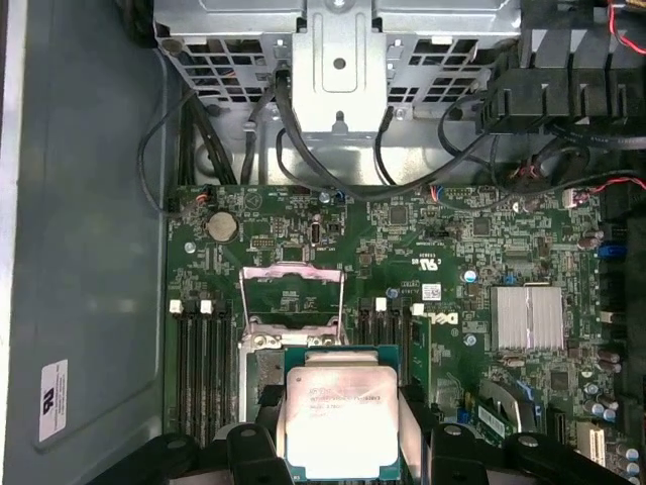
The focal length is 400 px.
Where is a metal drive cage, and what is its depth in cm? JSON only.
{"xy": [338, 52], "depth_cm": 20.4}
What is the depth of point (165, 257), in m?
0.280
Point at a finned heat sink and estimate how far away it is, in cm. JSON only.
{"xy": [527, 316], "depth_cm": 26.5}
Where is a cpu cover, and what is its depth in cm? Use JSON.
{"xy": [294, 295], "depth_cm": 27.8}
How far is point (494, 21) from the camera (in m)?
0.207
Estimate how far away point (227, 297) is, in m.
0.278
